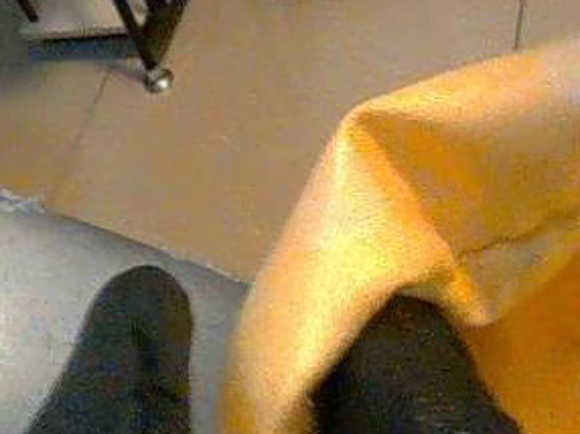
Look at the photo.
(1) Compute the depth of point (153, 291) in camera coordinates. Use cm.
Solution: 9.4 cm
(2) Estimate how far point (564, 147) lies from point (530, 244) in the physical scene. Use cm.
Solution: 1.1 cm
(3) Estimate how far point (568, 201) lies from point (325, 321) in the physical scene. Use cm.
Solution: 3.6 cm
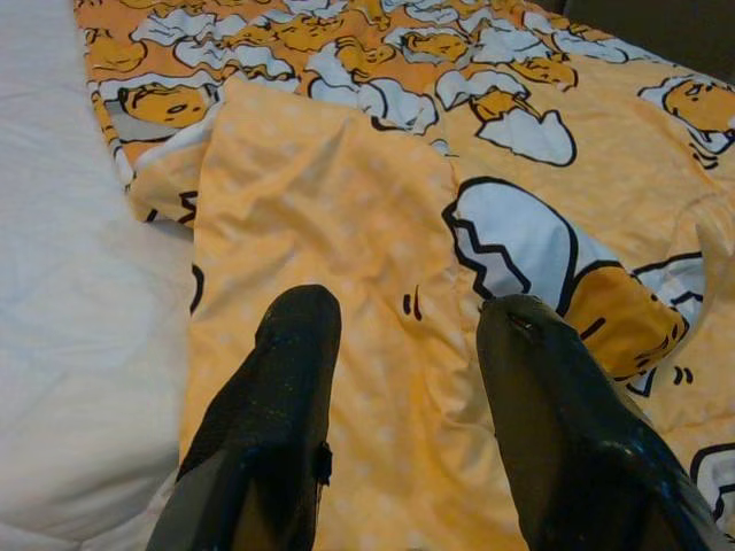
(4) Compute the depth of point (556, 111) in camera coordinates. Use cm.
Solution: 61.3 cm
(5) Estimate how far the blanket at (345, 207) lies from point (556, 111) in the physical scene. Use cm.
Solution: 42.8 cm
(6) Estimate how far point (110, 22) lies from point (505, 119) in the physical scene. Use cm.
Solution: 67.8 cm
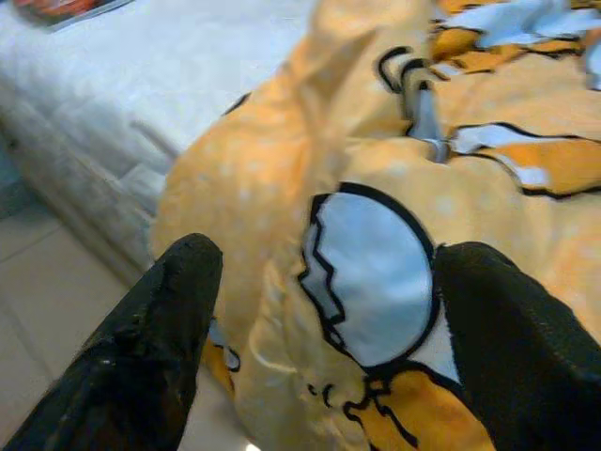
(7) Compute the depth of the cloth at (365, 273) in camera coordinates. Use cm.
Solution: 19.9 cm
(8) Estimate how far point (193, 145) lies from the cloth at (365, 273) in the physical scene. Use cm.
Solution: 22.1 cm
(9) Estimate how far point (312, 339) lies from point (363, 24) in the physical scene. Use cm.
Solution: 20.7 cm
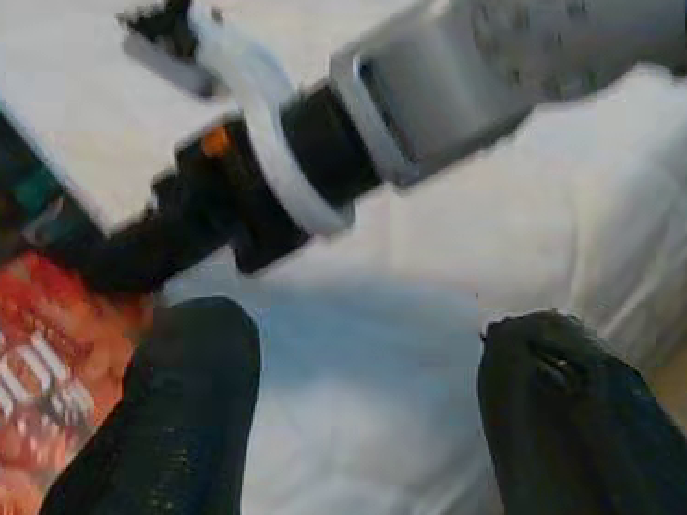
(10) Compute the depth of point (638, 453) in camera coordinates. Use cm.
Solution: 6.8 cm
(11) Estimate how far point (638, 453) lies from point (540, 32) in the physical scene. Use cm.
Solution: 17.5 cm
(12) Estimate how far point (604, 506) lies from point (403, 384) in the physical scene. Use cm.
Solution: 30.4 cm
